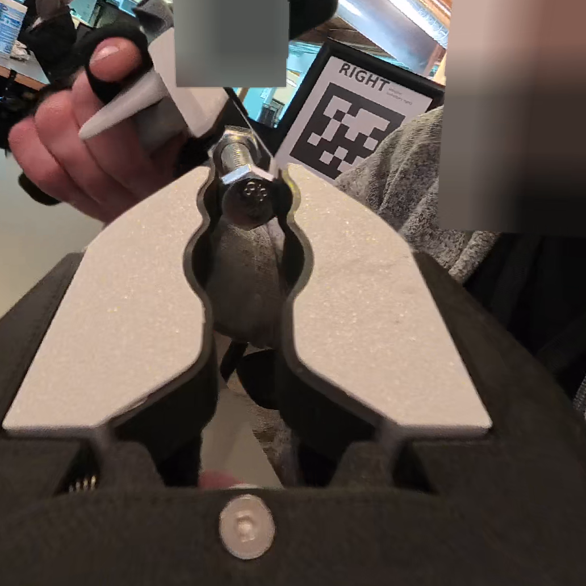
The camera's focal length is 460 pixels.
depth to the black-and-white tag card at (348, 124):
0.777 m
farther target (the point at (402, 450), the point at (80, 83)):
The point at (80, 83)
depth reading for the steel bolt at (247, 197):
0.123 m
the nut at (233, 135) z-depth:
0.139 m
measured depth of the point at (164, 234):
0.096 m
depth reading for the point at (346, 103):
0.775 m
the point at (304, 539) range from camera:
0.054 m
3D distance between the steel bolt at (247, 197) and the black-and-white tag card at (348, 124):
0.718 m
